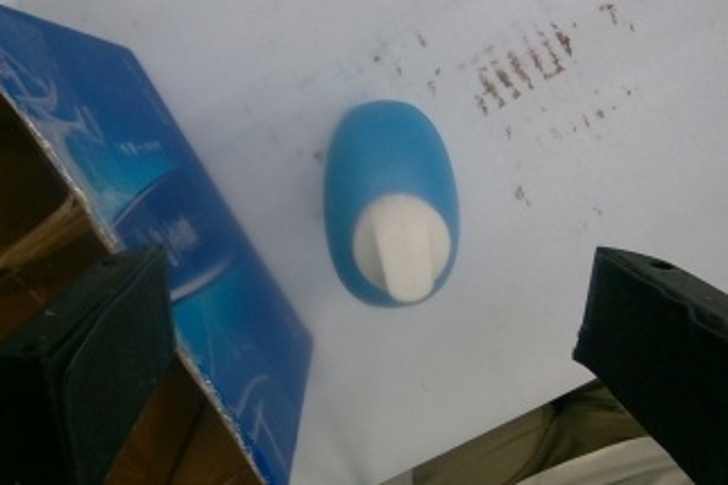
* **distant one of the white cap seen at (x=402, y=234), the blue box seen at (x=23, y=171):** blue box
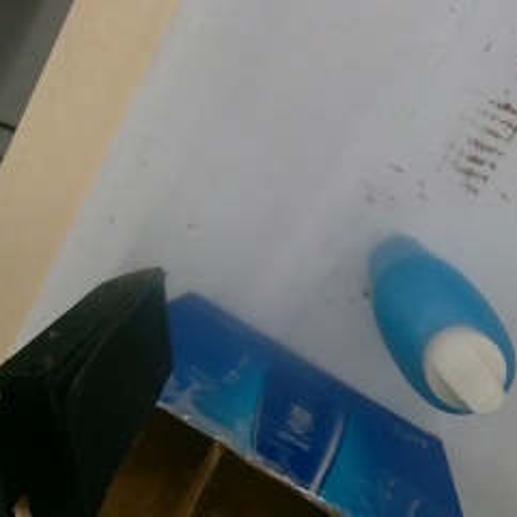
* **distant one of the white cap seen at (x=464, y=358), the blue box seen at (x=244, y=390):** blue box
